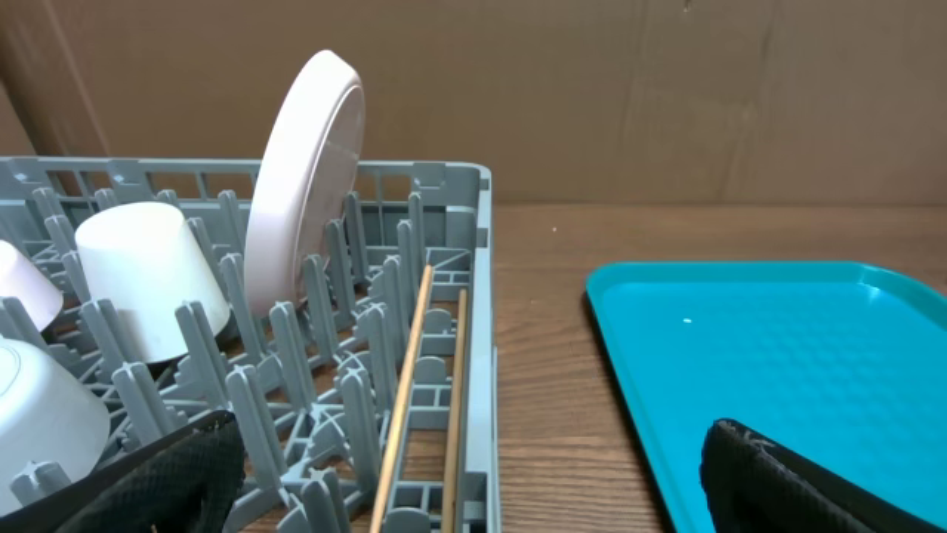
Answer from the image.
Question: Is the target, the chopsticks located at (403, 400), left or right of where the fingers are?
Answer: Left, as far as I can tell.

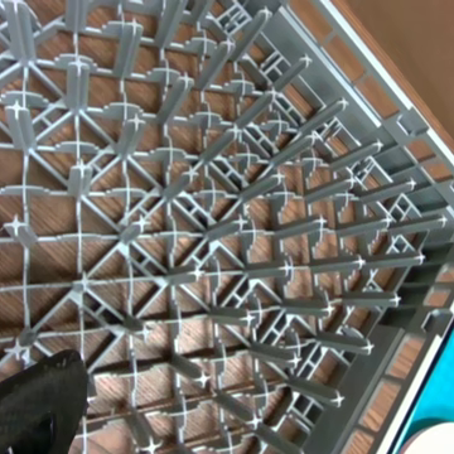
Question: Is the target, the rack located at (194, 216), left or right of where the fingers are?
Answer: Left, as far as I can tell.

